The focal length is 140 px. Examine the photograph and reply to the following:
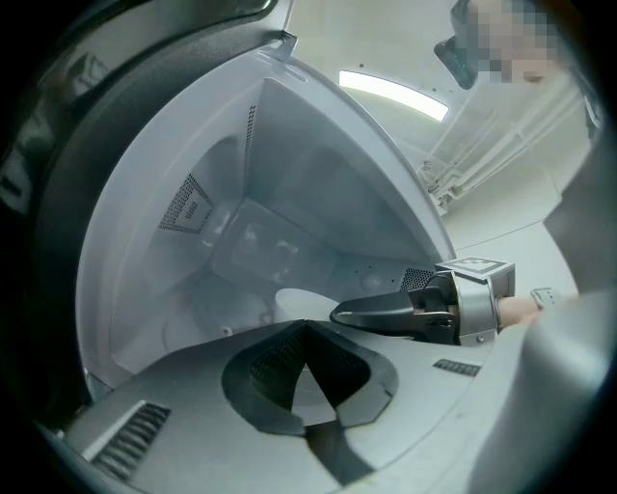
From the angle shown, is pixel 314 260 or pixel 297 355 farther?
pixel 314 260

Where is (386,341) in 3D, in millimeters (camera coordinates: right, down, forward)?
(42, 51, 67)

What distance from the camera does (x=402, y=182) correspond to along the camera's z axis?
0.325 ft

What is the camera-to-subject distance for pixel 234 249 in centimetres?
29.1

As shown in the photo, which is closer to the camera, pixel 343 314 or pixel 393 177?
pixel 393 177

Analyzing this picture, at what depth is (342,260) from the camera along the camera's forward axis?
1.200 feet

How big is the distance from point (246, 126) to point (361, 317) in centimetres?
17.8

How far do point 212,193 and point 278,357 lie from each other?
0.195 metres

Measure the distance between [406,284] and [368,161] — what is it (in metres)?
0.200

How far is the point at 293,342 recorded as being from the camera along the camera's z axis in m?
0.085

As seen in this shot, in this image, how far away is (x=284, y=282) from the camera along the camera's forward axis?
34.8cm

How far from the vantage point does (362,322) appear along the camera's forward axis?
0.117m

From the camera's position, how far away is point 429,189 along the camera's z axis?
2.032 meters

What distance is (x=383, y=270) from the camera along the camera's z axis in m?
0.250

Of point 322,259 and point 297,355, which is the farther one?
point 322,259

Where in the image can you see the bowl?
(295, 304)

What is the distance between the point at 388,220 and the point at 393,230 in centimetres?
1.9

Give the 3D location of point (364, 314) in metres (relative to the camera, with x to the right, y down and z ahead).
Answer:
(0.049, 0.058, 0.116)
